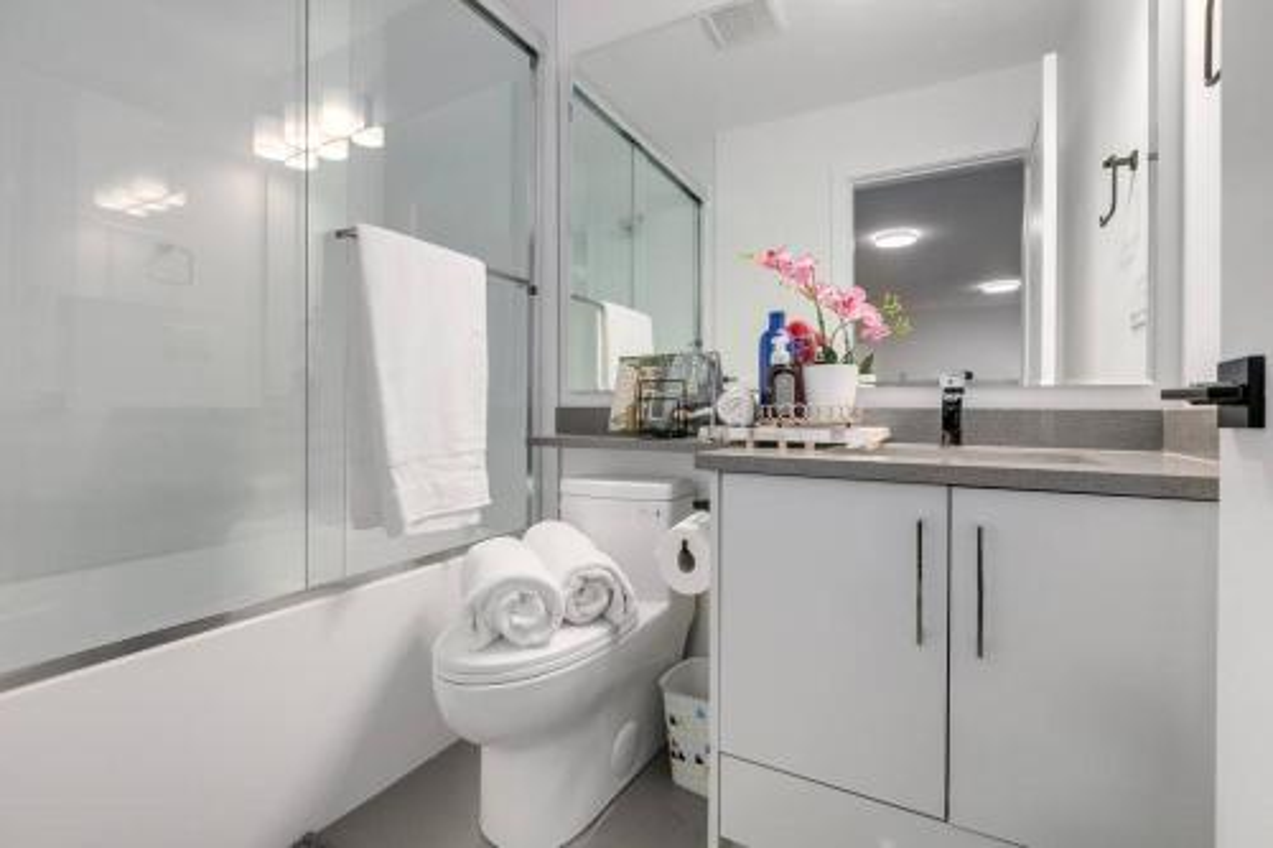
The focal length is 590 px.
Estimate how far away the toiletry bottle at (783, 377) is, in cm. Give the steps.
Endpoints: (785, 331), (785, 413)
True size ≈ 19.7 cm
Size in pixels = 413 - 331 = 82 px
Depth = focal length * true size / size in pixels = 590 * 19.7 / 82 = 141.7 cm
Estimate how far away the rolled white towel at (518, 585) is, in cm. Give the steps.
Endpoints: (512, 536), (512, 645)
True size ≈ 21.4 cm
Size in pixels = 645 - 536 = 109 px
Depth = focal length * true size / size in pixels = 590 * 21.4 / 109 = 115.8 cm
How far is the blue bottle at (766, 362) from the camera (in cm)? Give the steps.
Endpoints: (781, 309), (760, 403)
True size ≈ 24.5 cm
Size in pixels = sqrt((781 - 760)^2 + (403 - 309)^2) = 96 px
Depth = focal length * true size / size in pixels = 590 * 24.5 / 96 = 150.6 cm
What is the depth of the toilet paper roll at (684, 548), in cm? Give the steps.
Endpoints: (690, 513), (693, 596)
True size ≈ 18.7 cm
Size in pixels = sqrt((693 - 690)^2 + (596 - 513)^2) = 83 px
Depth = focal length * true size / size in pixels = 590 * 18.7 / 83 = 132.9 cm
